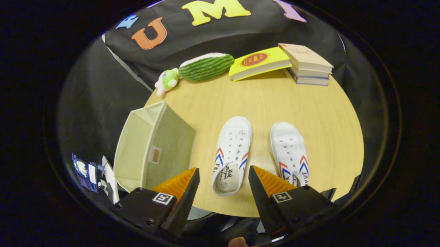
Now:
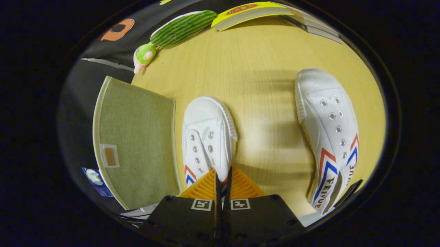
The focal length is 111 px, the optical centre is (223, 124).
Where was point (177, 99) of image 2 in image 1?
[198, 130]
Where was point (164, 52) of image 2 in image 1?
[185, 84]
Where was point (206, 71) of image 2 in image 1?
[222, 117]
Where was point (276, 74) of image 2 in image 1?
[264, 126]
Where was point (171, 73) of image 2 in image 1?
[193, 109]
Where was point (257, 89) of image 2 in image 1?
[252, 134]
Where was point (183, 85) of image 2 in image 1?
[204, 123]
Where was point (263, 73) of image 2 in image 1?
[257, 125]
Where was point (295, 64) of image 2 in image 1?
[278, 119]
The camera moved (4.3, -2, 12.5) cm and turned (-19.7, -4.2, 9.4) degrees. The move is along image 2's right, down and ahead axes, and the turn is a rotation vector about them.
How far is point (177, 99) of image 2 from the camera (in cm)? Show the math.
Same point in image 1: (198, 130)
Lens distortion: too large to triangulate
Estimated depth ~ 23.1 cm
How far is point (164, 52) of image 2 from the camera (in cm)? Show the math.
Same point in image 1: (185, 84)
Lens distortion: too large to triangulate
Estimated depth ~ 35.7 cm
